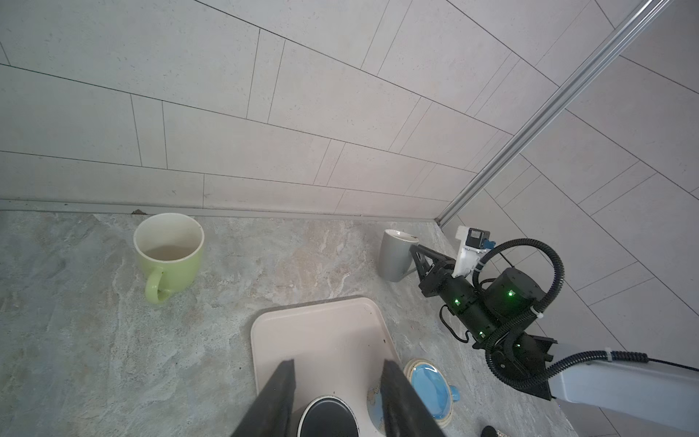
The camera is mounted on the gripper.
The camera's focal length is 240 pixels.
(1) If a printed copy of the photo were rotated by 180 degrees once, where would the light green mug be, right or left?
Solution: Right.
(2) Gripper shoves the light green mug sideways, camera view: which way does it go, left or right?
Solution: Left.
